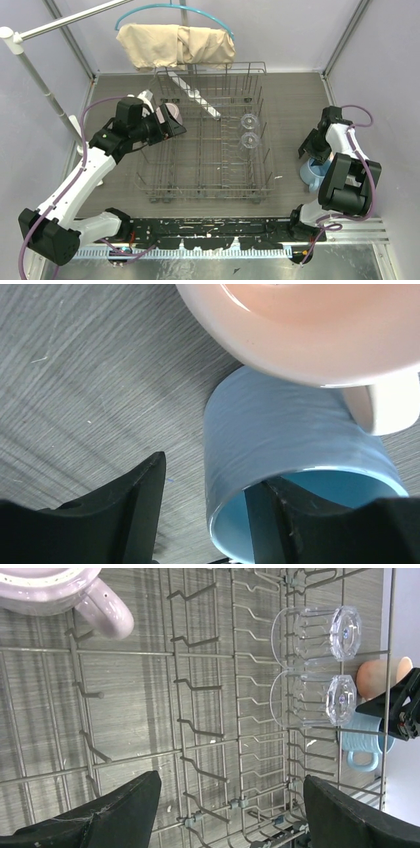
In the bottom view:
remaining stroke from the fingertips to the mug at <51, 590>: 95 mm
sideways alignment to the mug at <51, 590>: 107 mm left
